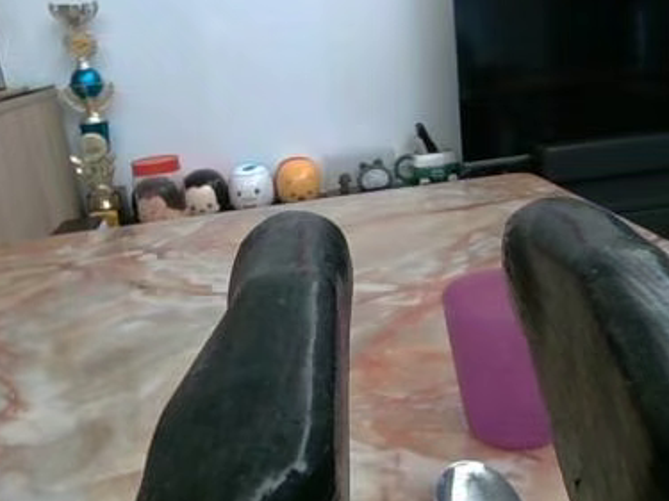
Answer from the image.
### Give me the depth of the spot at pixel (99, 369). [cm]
About 53.8cm.

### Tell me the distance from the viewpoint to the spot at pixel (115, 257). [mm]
About 824mm.

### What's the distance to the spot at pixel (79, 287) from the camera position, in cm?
About 73.4cm.

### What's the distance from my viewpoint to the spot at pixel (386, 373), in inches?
About 18.7in.

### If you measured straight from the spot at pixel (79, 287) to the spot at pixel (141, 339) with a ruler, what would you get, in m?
About 0.184m.

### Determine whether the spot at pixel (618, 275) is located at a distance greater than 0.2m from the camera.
No.

